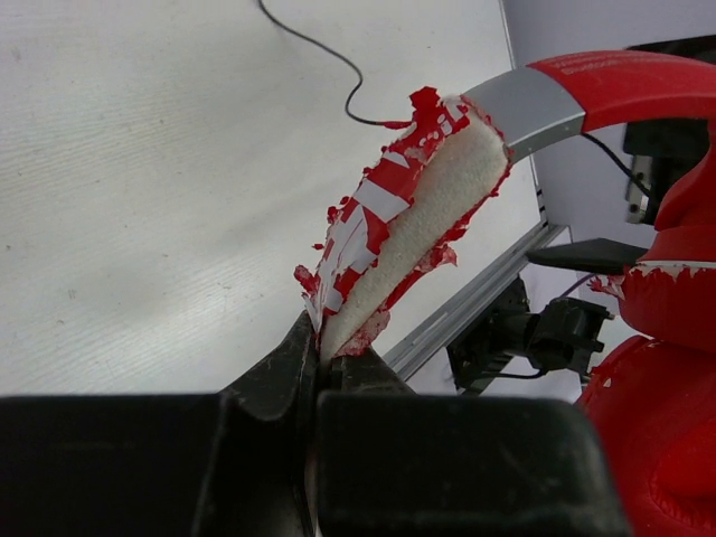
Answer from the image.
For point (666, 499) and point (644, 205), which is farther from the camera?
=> point (644, 205)
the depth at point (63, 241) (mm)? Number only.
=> 286
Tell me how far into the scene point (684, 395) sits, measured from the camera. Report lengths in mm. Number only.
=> 137
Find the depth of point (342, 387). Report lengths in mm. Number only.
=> 85
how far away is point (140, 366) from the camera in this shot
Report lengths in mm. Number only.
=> 321
